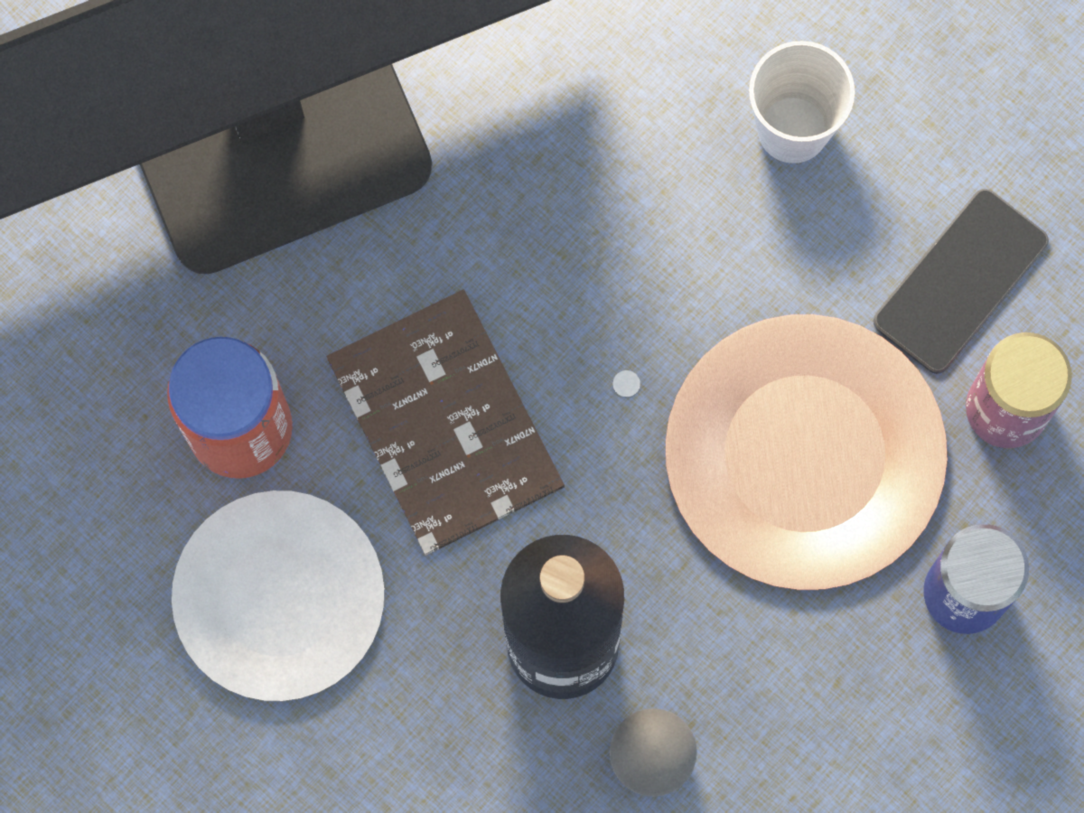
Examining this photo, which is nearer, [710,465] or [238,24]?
[238,24]

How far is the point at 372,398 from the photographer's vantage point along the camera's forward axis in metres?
2.446

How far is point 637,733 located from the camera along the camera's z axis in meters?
2.334

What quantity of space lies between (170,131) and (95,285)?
17.3cm

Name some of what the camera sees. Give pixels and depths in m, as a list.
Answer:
- phone [960, 281]: 2.465 m
- ball [653, 752]: 2.327 m

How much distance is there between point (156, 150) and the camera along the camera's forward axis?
2.399m

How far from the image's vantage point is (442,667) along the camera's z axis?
7.904 feet

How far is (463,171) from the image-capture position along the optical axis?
249.8cm

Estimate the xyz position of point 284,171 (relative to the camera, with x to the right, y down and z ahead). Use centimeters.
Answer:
(-20.8, -19.0, 248.8)

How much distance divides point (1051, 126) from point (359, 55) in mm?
567

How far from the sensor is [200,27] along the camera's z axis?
2.196 m

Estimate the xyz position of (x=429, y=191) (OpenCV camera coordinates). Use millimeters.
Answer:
(-91, -174, 2494)

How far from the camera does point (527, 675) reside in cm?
233.7

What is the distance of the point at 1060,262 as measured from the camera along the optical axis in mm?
2477

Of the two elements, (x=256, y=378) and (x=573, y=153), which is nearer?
(x=256, y=378)

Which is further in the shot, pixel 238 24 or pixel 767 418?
pixel 767 418

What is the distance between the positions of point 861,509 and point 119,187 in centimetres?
65.0

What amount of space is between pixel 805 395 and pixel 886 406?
0.212 ft
